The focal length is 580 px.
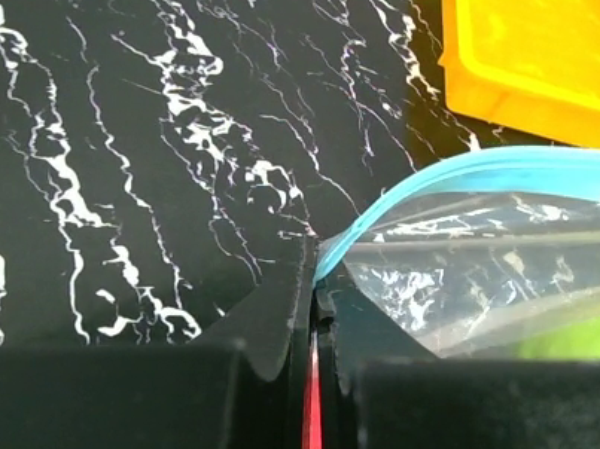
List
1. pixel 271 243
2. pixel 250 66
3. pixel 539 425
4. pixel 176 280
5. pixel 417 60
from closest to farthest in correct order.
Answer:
pixel 539 425, pixel 176 280, pixel 271 243, pixel 250 66, pixel 417 60

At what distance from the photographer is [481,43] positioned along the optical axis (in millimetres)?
572

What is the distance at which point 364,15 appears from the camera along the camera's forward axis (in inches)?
21.89

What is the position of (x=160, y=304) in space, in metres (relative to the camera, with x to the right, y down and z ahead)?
(-0.083, 0.047, 0.354)

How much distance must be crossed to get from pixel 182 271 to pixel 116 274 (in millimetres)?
39

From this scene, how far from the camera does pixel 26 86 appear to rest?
41.6 centimetres

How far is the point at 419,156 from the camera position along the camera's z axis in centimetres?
46.9

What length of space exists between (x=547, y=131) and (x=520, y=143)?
1.06 inches

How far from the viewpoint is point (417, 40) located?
1.816 ft

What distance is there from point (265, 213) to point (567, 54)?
1.339ft

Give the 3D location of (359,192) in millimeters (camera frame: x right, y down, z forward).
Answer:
(45, -24, 434)

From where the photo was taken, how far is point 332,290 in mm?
106

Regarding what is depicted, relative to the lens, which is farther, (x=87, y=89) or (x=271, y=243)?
(x=87, y=89)

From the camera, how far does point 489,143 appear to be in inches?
19.67

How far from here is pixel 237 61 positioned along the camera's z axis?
0.48 meters

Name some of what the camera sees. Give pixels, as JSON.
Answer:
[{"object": "green fruit", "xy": [596, 341]}, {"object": "zipper", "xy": [559, 176]}]

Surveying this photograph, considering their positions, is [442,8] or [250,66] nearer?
[250,66]

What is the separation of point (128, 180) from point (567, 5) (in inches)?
21.98
